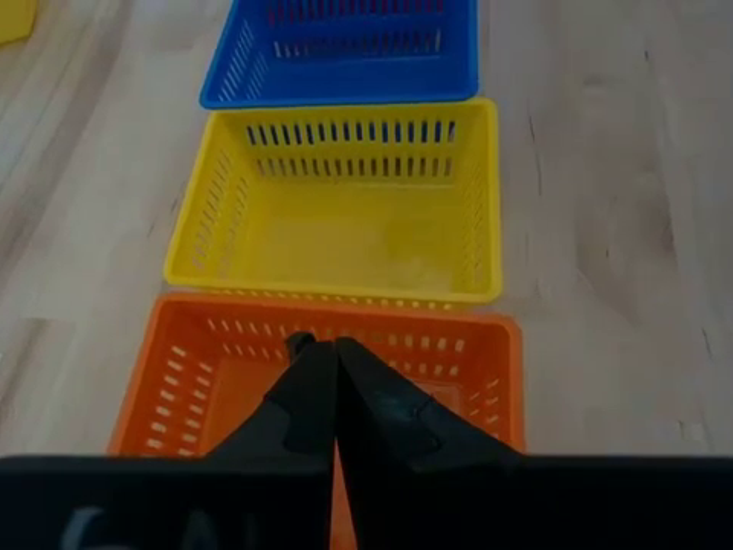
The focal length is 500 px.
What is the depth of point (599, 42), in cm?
34.1
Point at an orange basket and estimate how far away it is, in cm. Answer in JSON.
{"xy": [209, 365], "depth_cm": 25.9}
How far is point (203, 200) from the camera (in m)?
0.265
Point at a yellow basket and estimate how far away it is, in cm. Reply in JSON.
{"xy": [342, 205], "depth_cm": 30.6}
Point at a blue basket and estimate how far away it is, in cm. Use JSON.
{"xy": [309, 52], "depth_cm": 36.0}
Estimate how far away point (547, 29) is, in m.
0.354
